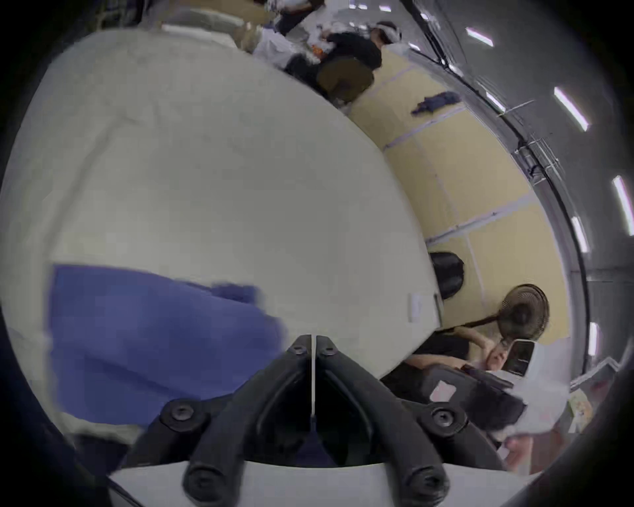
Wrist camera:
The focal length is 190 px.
### So how far away from us is the surface at x=164, y=226 in this picture?
177 mm or so.

### the depth at the surface at x=250, y=143?
Roughly 312 mm.

### Camera distance of the surface at x=299, y=135?
Approximately 447 mm.

### Estimate the real-world distance between the surface at x=396, y=262 and the surface at x=437, y=194.
It's about 1076 mm.

### How far does the surface at x=259, y=213 lie from the point of view of this shot?
Approximately 282 mm.

